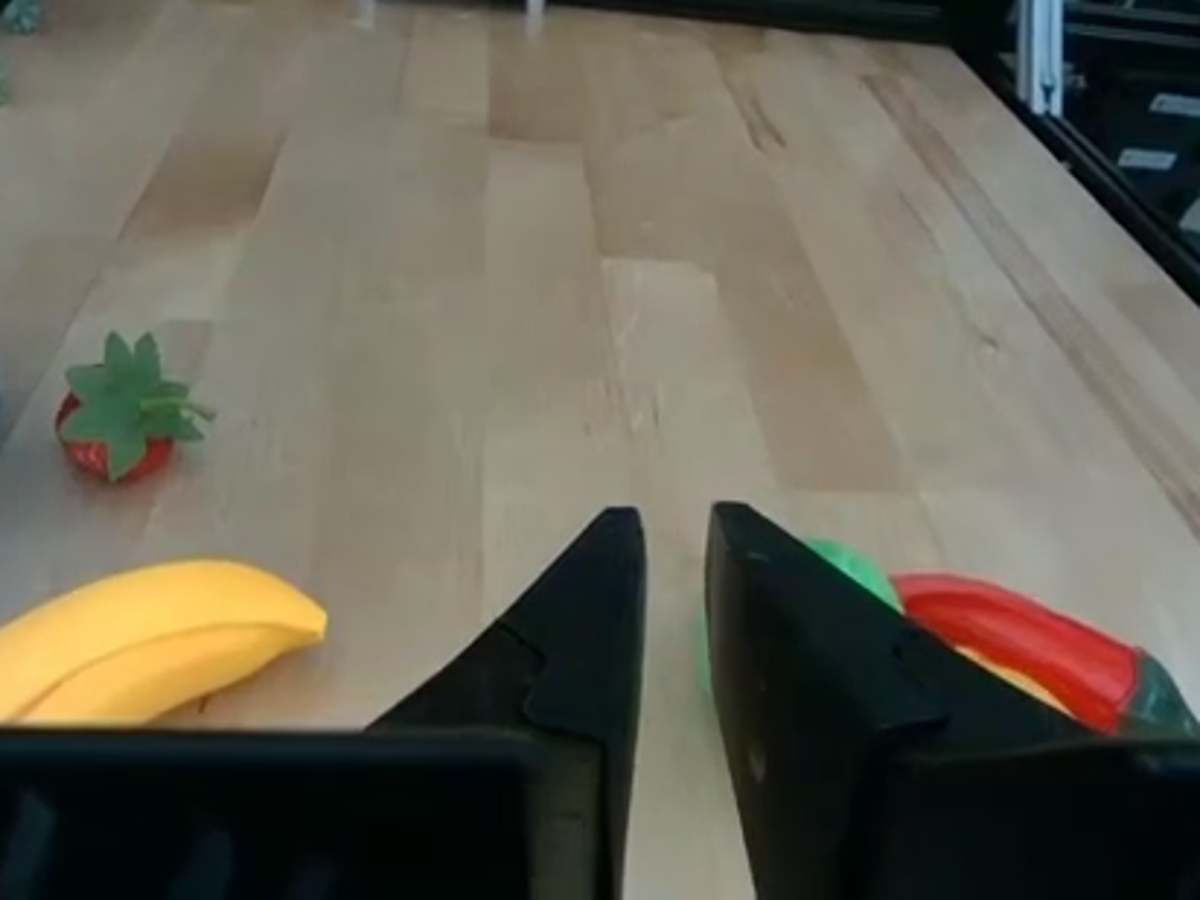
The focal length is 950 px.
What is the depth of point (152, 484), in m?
0.27
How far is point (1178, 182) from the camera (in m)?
0.72
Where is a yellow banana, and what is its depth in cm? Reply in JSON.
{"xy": [170, 627], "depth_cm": 19.6}
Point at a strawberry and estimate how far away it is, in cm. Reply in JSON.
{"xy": [132, 417], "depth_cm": 25.4}
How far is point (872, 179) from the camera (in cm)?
48.4
